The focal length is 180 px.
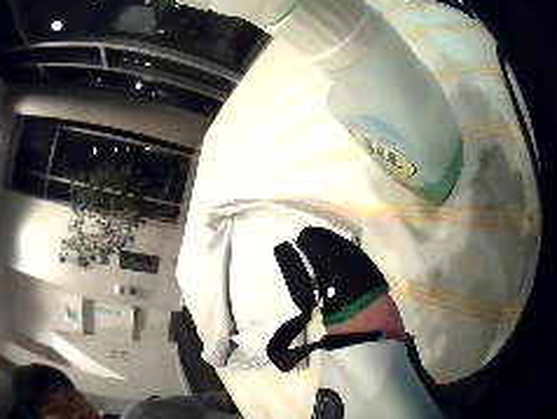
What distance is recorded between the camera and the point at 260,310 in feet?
0.767

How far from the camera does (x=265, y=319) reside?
22.3 cm

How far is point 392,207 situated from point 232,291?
0.256 metres

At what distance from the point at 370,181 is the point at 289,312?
169mm

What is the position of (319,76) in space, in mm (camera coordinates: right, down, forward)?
(83, -227, 271)

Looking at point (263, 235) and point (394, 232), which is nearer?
point (394, 232)

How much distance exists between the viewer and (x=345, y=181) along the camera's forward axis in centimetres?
20.6

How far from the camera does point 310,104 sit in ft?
0.922

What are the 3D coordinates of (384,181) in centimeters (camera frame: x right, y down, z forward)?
(10.5, -2.6, 16.8)

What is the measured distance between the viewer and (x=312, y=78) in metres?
0.286

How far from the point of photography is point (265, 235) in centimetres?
27.0

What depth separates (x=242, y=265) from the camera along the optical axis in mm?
291

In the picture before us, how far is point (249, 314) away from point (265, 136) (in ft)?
1.135

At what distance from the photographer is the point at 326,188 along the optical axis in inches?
8.89

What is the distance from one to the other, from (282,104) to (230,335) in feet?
1.470

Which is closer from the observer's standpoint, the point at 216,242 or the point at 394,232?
the point at 394,232

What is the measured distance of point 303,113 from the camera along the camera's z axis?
0.291 metres

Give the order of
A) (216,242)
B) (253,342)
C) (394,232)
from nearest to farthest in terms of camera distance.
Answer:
(394,232), (253,342), (216,242)

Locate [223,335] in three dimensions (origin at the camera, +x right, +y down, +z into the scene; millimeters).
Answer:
(-74, 199, 237)

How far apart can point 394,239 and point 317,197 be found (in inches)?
4.25

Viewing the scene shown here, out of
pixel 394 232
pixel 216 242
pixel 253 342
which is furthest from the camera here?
pixel 216 242

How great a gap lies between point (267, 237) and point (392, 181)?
0.174 m

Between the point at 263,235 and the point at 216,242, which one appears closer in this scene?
the point at 263,235
